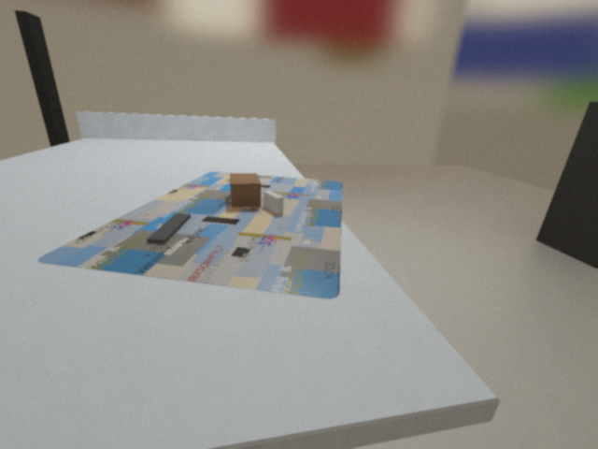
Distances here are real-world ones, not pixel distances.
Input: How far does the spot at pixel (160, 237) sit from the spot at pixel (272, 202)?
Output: 23.8 cm
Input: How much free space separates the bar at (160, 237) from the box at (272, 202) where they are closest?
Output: 16.0 cm
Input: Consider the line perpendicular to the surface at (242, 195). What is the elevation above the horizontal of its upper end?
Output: 0 degrees
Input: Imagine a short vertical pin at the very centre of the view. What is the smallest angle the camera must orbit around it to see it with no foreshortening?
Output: 22 degrees
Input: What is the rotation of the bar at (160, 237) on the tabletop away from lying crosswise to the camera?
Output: 90 degrees
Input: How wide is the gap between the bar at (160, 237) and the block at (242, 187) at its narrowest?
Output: 9.6 cm
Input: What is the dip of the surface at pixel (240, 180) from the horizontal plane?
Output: 1 degree
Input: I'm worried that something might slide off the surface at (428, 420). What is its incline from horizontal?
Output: 90 degrees
